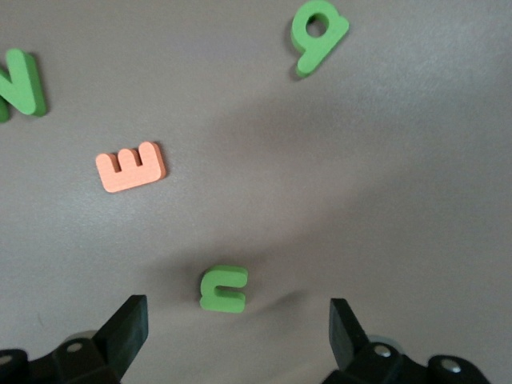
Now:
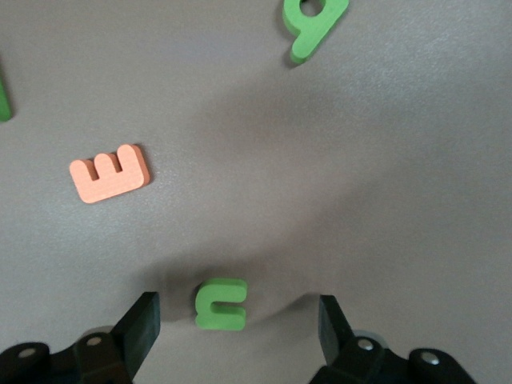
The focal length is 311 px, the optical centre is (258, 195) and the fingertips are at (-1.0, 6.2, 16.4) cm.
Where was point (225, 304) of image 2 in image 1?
[227, 289]
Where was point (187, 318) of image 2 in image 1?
[193, 299]
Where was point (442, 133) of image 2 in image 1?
[429, 144]
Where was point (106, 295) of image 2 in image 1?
[120, 276]
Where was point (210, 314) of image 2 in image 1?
[213, 296]
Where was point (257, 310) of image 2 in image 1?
[255, 295]
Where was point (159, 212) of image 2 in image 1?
[172, 203]
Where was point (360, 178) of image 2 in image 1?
[353, 181]
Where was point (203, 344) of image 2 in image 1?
[206, 324]
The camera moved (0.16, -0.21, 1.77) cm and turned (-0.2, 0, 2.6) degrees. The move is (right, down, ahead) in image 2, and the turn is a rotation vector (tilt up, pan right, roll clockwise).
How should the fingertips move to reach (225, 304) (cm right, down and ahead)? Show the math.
In image 1: (227, 289)
Lens distortion: small
Without the rotation = (227, 289) rotated by (0.2, 0, -2.6) degrees = (231, 289)
Shift in y = 289 - 304 = -15 px
Pixels from centre = 289 - 195 = 94 px
Depth = (focal length * move down - pixels from centre * move ahead) / shift = (311 * (-0.21) - 94 * 1.77) / (-15) = (-65.31 - 166.38) / (-15) = -231.69 / (-15) = 15.4 cm
Right of the camera = (x - centre x) * depth / focal length = (225 - 258) * 15.4 / 311 = -1.6 cm
Down from the camera = (y - centre y) * depth / focal length = (304 - 195) * 15.4 / 311 = 5.4 cm
From the fingertips = (right, down, depth) - fingertips = (-1.6, 5.4, 15.4) - (-1.0, 6.2, 16.4) = (-0.6, -0.8, -1.0) cm
Between the fingers? yes
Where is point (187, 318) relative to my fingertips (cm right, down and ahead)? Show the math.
In image 1: (193, 299)
Lens distortion: small
Without the rotation = (193, 299) rotated by (0.2, 0, -2.6) degrees = (198, 301)
Shift in y = 301 - 318 = -17 px
Pixels from centre = 301 - 195 = 106 px
Depth = (focal length * move down - pixels from centre * move ahead) / shift = (311 * (-0.21) - 106 * 1.77) / (-17) = (-65.31 - 187.62) / (-17) = -252.93 / (-17) = 14.9 cm
Right of the camera = (x - centre x) * depth / focal length = (187 - 258) * 14.9 / 311 = -3.4 cm
Down from the camera = (y - centre y) * depth / focal length = (318 - 195) * 14.9 / 311 = 5.9 cm
From the fingertips = (right, down, depth) - fingertips = (-3.4, 5.9, 14.9) - (-1.0, 6.2, 16.4) = (-2.4, -0.3, -1.5) cm
Between the fingers? maybe
